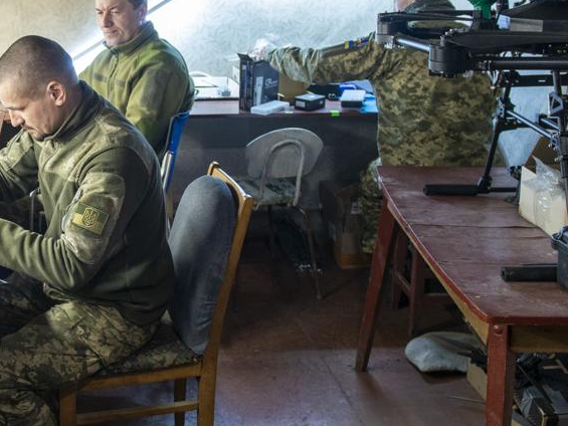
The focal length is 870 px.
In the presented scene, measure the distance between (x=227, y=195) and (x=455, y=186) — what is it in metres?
0.96

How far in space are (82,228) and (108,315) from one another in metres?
0.34

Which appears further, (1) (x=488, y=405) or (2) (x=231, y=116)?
(2) (x=231, y=116)

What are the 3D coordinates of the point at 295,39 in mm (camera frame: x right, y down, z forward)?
(65, -1022, 5121)

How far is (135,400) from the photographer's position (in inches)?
127

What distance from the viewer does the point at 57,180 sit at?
2428mm

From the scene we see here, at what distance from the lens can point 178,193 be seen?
5.11 metres

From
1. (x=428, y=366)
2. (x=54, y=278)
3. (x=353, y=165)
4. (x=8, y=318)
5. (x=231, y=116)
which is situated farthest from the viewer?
(x=353, y=165)

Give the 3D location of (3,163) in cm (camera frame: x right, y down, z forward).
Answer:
(-93, -16, 282)

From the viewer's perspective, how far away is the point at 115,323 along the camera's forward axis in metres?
2.43

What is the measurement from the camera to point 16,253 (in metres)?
2.23

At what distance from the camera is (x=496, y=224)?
2.81 metres

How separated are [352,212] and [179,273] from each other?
6.51 ft

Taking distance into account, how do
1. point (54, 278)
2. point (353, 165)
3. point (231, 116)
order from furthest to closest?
point (353, 165)
point (231, 116)
point (54, 278)

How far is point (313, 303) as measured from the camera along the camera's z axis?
162 inches

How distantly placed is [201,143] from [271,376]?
1.94m

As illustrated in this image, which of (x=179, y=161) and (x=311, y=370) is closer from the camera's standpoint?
(x=311, y=370)

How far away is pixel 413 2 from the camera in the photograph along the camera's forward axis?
3.99 meters

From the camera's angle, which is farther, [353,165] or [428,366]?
[353,165]

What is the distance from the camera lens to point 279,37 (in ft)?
16.7

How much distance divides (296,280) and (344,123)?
3.92 feet

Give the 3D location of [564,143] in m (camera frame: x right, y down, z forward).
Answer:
(0.79, -0.20, 2.56)

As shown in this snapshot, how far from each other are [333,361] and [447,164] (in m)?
1.03
